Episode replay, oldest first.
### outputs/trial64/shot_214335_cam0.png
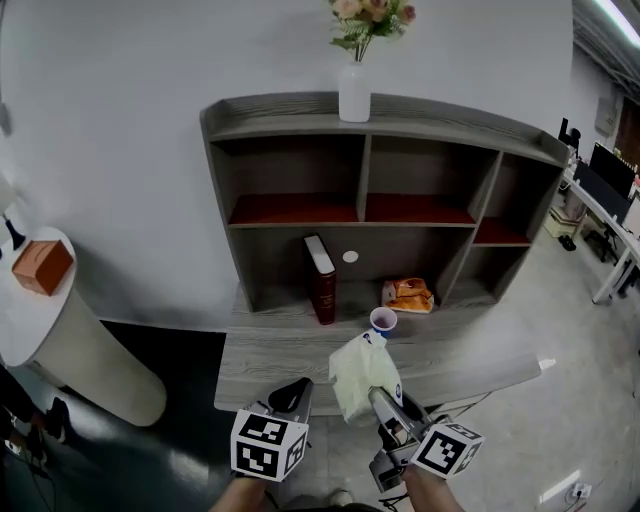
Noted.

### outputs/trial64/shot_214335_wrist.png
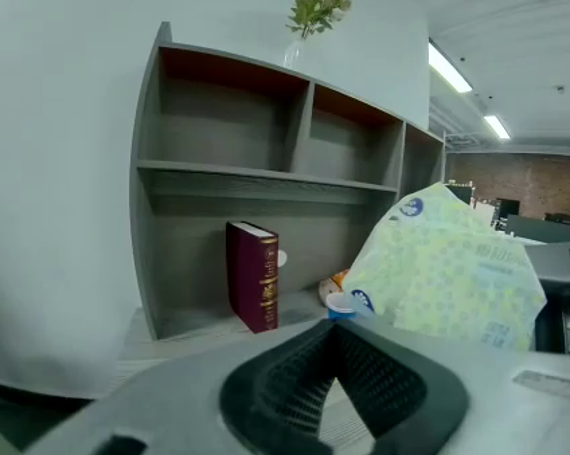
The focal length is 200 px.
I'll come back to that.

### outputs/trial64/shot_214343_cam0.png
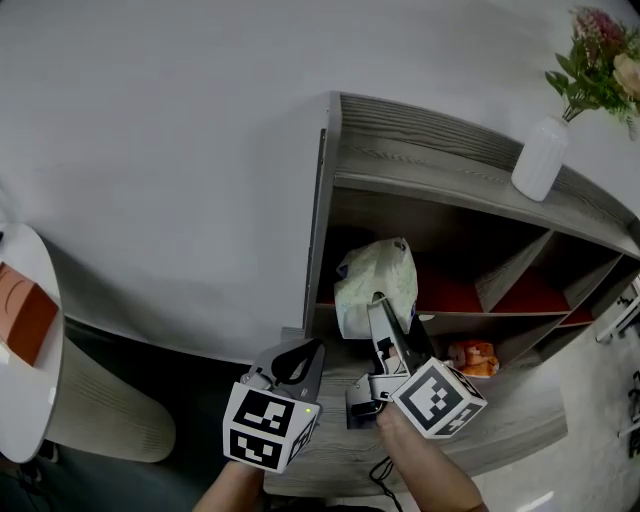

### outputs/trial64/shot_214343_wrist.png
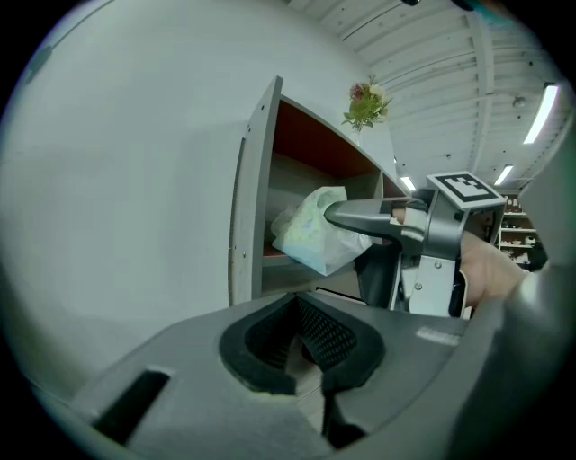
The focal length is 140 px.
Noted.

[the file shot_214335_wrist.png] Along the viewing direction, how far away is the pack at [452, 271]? The estimated depth of the pack at [452, 271] from the camera is 3.8 in.
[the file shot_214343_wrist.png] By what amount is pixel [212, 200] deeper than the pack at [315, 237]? The depth offset of pixel [212, 200] relative to the pack at [315, 237] is 3.3 in.
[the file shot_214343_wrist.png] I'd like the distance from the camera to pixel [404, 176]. Pixel [404, 176] is at a depth of 107.5 in.
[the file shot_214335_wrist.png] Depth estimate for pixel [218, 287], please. The distance from the camera to pixel [218, 287] is 20.6 in.
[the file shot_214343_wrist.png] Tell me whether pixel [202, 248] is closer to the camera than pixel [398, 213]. no
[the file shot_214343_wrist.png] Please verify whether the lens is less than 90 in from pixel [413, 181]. no
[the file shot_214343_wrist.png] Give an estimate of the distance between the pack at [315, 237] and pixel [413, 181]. The Euclidean distance from the pack at [315, 237] to pixel [413, 181] measures 205.8 in.
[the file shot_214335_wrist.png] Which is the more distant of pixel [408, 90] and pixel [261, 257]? Between pixel [408, 90] and pixel [261, 257], the one lying at greater depth is pixel [408, 90].
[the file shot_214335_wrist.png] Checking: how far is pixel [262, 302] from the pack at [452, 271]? The straight-line distance between pixel [262, 302] and the pack at [452, 271] is 13.6 in.
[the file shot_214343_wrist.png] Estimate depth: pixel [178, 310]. The distance between the lens and pixel [178, 310] is 7.5 in.
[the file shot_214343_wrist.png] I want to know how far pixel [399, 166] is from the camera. The camera is separated from pixel [399, 166] by 111.2 in.
